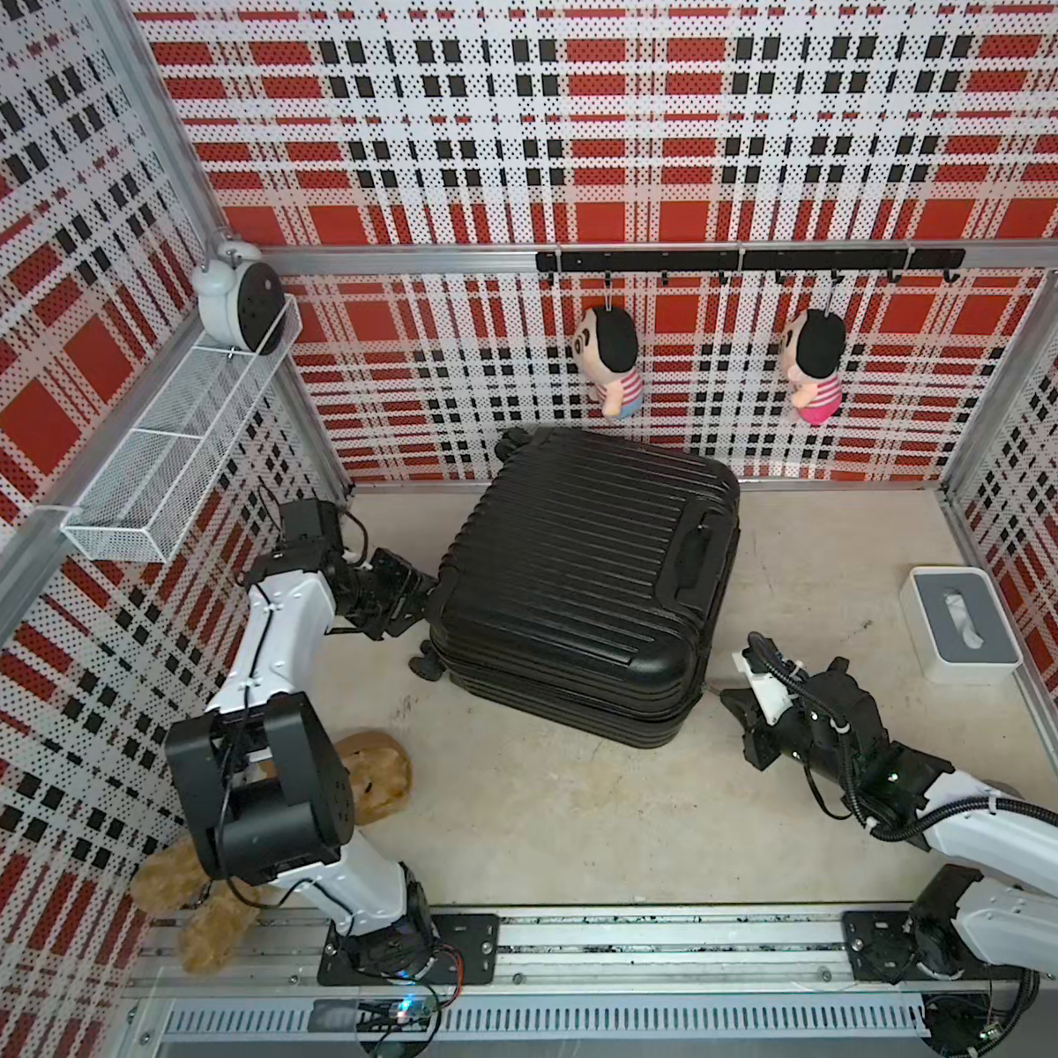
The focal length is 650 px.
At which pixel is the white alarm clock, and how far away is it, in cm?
(242, 297), 79.5 cm
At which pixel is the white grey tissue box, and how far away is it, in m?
(959, 631), 0.970 m
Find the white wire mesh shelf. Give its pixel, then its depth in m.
(147, 496), 0.705 m
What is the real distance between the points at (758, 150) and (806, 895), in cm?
93.9
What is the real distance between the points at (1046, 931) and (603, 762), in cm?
52.3
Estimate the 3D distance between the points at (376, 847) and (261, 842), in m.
0.419
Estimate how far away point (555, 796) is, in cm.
87.1
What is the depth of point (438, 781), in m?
0.895
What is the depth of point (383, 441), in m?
1.207
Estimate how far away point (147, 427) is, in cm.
71.5
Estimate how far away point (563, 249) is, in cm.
90.3
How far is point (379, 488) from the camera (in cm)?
127.8
